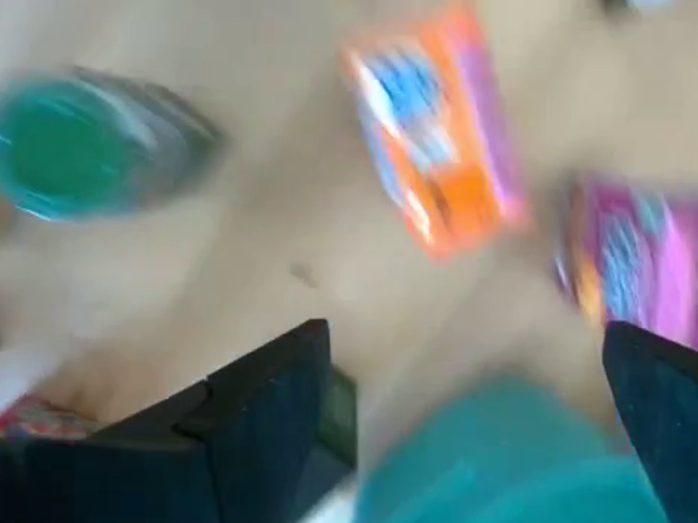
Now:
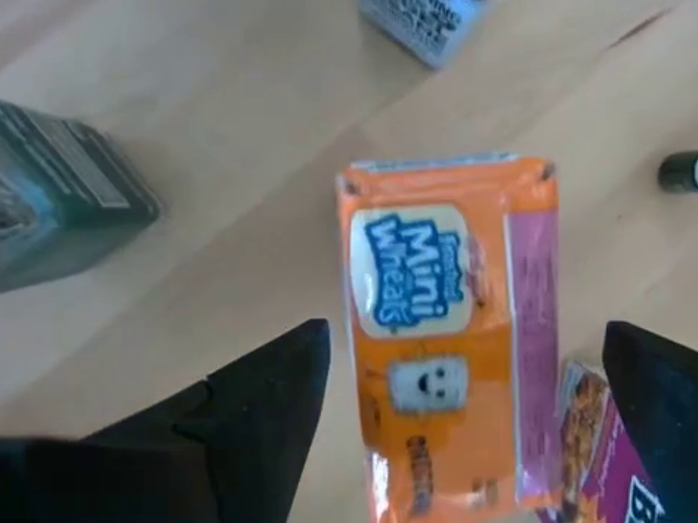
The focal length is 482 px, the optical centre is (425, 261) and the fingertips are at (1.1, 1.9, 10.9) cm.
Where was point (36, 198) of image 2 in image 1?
[175, 134]
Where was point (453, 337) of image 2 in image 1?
[440, 124]
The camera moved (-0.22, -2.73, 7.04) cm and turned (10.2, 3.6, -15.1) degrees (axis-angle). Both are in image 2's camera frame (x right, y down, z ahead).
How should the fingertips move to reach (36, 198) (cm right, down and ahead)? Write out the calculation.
Match in image 1: (175, 134)
Lens distortion: small
Without the rotation = (175, 134) rotated by (-10.2, -3.6, 15.1) degrees = (178, 156)
Shift in x = 178 - 36 = 142 px
Pixels from centre = 178 - 425 = -247 px
Depth = (focal length × move right - pixels from centre × move ahead) / shift = (482 × (-0.22) - (-247) × 7.04) / 142 = (-106.04 - (-1738.88)) / 142 = 1632.84 / 142 = 11.5 cm
Right of the camera = (x - centre x) × depth / focal length = (36 - 425) × 11.5 / 482 = -9.3 cm
Down from the camera = (y - centre y) × depth / focal length = (198 - 261) × 11.5 / 482 = -1.5 cm
Offset = (right, down, depth) - fingertips = (-9.3, -1.5, 11.5) - (1.1, 1.9, 10.9) = (-10.4, -3.4, 0.6) cm
Would closing now pinch that exact spot? no
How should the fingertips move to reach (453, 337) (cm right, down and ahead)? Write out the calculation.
Match in image 1: (440, 124)
Lens distortion: small
Without the rotation = (440, 124) rotated by (-10.2, -3.6, 15.1) degrees = (433, 217)
Shift in y = 217 - 337 = -120 px
Pixels from centre = 217 - 261 = -44 px
Depth = (focal length × move down - pixels from centre × move ahead) / shift = (482 × (-2.73) - (-44) × 7.04) / (-120) = (-1315.86 - (-309.76)) / (-120) = -1006.1 / (-120) = 8.4 cm
Right of the camera = (x - centre x) × depth / focal length = (453 - 425) × 8.4 / 482 = 0.5 cm
Down from the camera = (y - centre y) × depth / focal length = (337 - 261) × 8.4 / 482 = 1.3 cm
Offset = (right, down, depth) - fingertips = (0.5, 1.3, 8.4) - (1.1, 1.9, 10.9) = (-0.6, -0.6, -2.5) cm
Would closing now pinch that exact spot? maybe
